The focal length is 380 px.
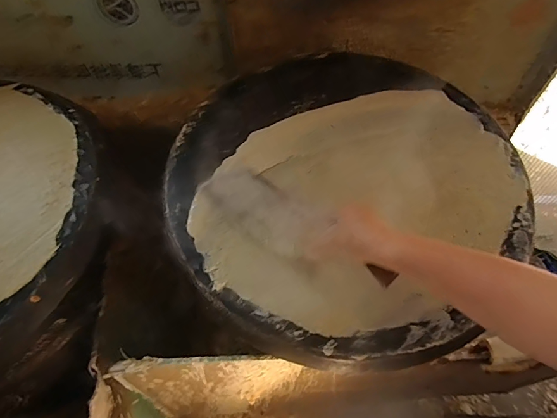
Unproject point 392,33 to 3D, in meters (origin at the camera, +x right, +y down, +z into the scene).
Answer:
(0.264, -0.406, 0.874)

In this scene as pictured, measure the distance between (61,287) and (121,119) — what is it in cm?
56.3

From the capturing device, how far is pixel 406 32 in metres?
0.874

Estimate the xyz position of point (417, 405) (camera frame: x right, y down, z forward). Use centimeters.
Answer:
(41.4, 58.2, 111.9)

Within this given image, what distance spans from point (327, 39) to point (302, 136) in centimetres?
32.1

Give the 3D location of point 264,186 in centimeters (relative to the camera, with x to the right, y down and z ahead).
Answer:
(-2.2, -3.7, 63.1)

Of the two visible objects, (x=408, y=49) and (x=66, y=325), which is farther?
(x=408, y=49)

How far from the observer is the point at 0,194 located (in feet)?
2.082

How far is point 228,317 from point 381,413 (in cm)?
82.1

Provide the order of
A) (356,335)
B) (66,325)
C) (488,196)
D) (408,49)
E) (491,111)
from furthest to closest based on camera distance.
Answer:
(491,111) → (408,49) → (66,325) → (488,196) → (356,335)

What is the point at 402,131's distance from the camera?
0.660 meters

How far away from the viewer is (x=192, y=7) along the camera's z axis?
833 mm

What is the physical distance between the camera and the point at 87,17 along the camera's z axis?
0.861m

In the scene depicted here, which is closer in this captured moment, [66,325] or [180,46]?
[66,325]

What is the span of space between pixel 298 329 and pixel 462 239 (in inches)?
11.44

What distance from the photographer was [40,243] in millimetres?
592

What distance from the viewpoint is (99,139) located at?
0.727 meters

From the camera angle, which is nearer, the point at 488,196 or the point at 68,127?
the point at 488,196

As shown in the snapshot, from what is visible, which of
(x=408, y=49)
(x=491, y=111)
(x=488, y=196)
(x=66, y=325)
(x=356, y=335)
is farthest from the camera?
(x=491, y=111)

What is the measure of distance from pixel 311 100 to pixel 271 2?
0.247 meters

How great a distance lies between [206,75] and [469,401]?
119.7cm

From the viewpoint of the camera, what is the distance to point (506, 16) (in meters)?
0.833

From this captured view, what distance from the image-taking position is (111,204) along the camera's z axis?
0.680 m
